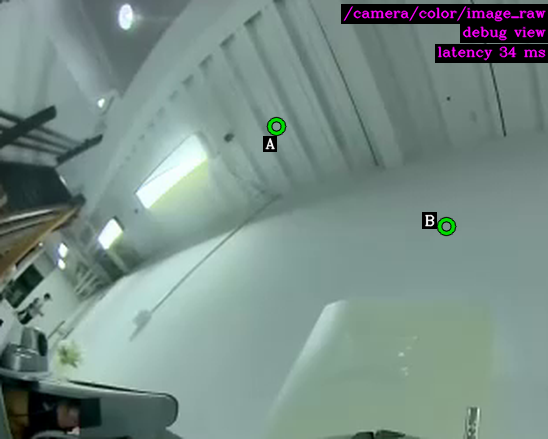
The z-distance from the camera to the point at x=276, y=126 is 1.71 m.
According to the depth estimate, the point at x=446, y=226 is 0.58 m from the camera.
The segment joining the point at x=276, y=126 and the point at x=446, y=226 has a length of 1.33 m.
